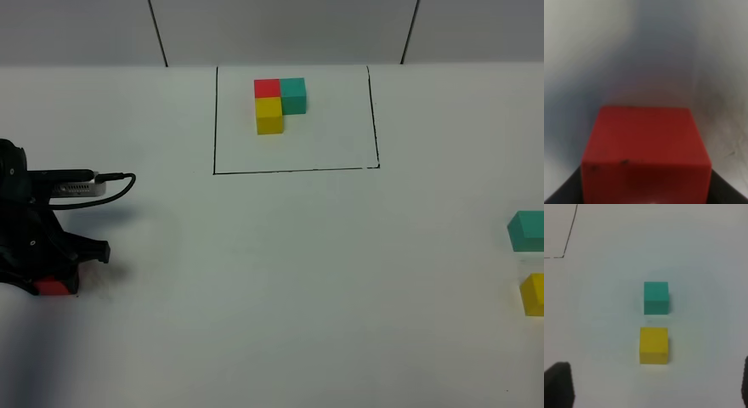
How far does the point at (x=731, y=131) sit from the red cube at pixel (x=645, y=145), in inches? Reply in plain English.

~2.3 inches

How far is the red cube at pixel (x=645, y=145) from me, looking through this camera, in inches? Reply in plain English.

The depth is 3.6 inches.

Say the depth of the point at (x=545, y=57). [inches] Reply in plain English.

About 4.7 inches from the camera.

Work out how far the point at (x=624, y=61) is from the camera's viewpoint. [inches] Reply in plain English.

That's 4.7 inches.

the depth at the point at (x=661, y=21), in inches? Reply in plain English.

Estimated at 4.4 inches.

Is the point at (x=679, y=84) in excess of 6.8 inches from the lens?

no

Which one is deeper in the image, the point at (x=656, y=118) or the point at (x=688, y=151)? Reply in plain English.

It would be the point at (x=656, y=118).

